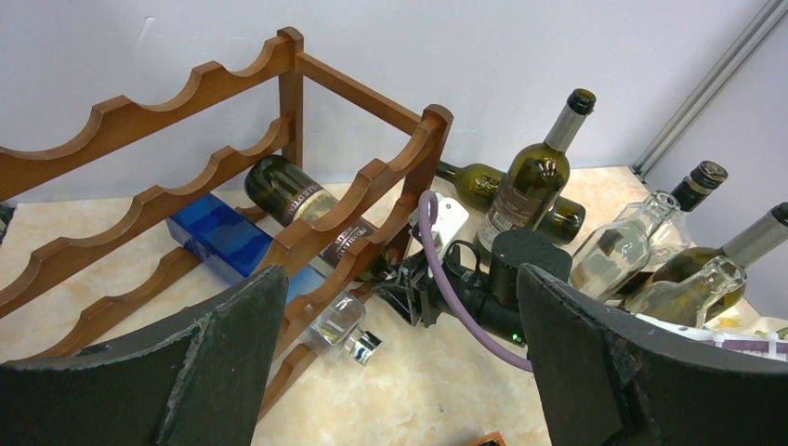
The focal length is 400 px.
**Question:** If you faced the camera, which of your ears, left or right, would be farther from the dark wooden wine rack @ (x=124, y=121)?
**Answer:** left

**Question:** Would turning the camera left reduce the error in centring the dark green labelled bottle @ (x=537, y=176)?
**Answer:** no

